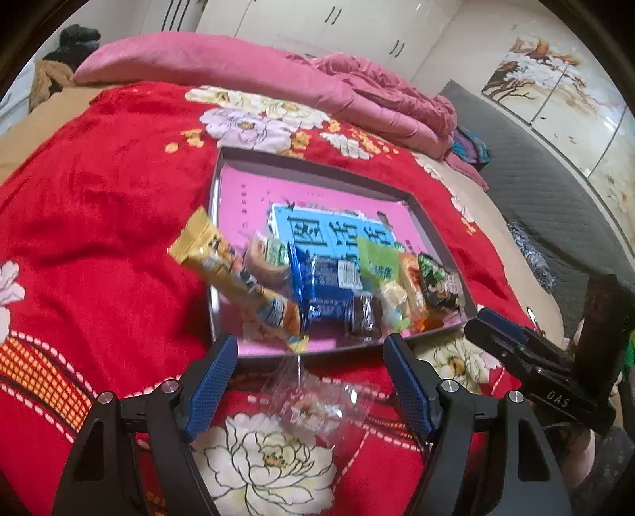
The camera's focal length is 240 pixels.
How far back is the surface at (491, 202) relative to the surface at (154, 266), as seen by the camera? Around 92.6 centimetres, I think.
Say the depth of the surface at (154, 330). The surface at (154, 330) sits about 13.1 centimetres away.
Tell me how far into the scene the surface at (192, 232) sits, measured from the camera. That's 12.2 centimetres.
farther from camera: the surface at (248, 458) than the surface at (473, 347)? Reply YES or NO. NO.
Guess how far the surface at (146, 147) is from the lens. I'd estimate 21.7 centimetres.
